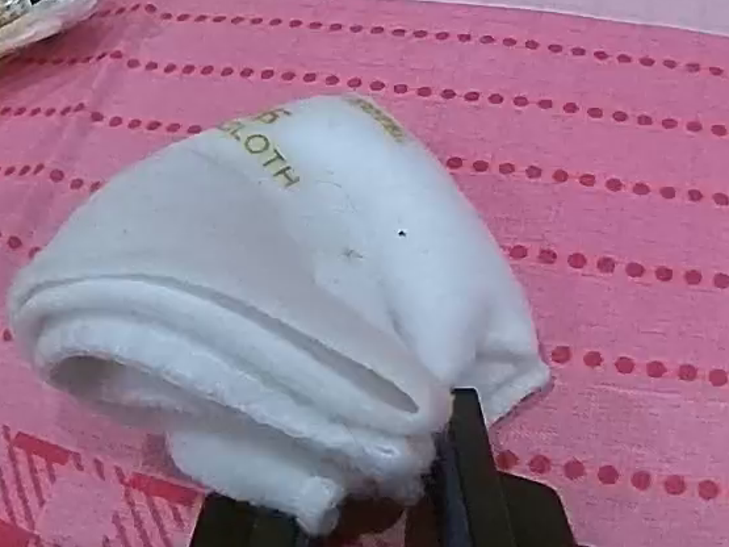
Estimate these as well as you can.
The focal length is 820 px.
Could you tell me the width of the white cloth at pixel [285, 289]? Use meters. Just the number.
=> 0.057
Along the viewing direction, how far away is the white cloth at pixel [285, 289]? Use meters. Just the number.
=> 0.103
